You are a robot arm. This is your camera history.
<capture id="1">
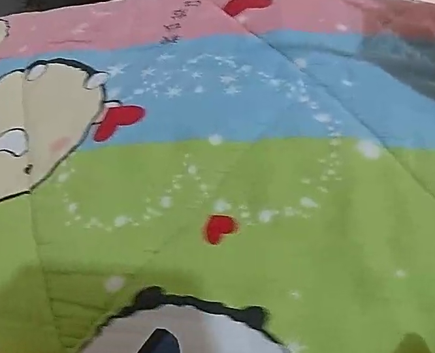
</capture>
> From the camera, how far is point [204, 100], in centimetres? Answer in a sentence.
The distance from the camera to point [204, 100] comes out to 22.9 cm.
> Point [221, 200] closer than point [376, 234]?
Nope.
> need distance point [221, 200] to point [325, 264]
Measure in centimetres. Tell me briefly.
Going straight from point [221, 200] to point [325, 264] covers 5.4 cm.
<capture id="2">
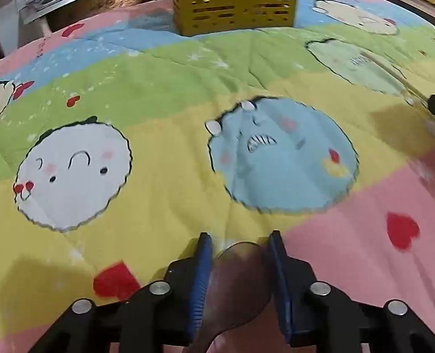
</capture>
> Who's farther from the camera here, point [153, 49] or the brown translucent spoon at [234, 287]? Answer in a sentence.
When point [153, 49] and the brown translucent spoon at [234, 287] are compared by camera distance, the farther is point [153, 49].
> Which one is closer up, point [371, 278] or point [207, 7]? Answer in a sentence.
In this photo, of point [371, 278] and point [207, 7], the one closer to the camera is point [371, 278].
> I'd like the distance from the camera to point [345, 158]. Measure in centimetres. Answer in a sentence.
The distance from the camera to point [345, 158] comes out to 15.0 cm.
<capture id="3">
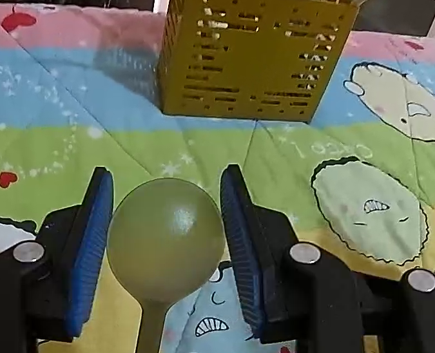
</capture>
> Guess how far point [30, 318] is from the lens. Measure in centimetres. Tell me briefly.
The camera sees point [30, 318] at a depth of 6.8 cm.
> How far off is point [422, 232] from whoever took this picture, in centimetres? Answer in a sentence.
From the viewpoint of this photo, point [422, 232] is 31.4 cm away.
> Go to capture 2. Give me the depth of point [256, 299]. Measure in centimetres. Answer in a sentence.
The estimated depth of point [256, 299] from the camera is 10.5 cm.
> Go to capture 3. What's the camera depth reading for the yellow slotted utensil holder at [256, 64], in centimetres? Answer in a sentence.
As far as I can tell, the yellow slotted utensil holder at [256, 64] is 32.6 cm from the camera.
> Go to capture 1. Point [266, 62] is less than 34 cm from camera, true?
Yep.
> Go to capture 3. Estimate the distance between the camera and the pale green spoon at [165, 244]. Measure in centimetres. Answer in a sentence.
Looking through the camera, the pale green spoon at [165, 244] is about 11.3 cm away.
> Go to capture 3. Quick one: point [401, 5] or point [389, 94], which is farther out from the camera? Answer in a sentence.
Of the pair point [389, 94] and point [401, 5], the one farther out is point [401, 5].
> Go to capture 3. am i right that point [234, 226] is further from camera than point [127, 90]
Nope.
